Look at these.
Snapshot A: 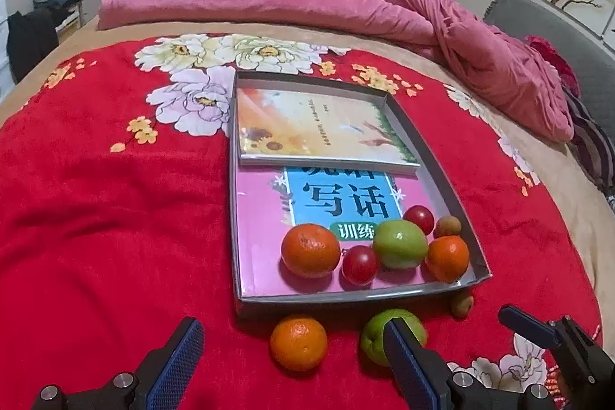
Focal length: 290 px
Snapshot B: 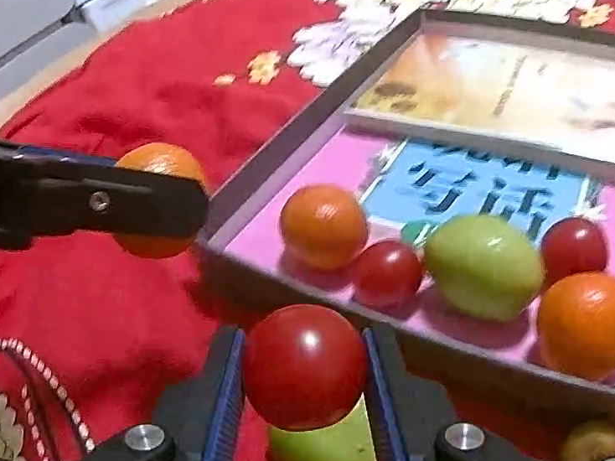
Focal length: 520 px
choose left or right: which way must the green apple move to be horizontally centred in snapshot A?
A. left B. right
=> A. left
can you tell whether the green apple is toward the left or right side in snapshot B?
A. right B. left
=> A. right
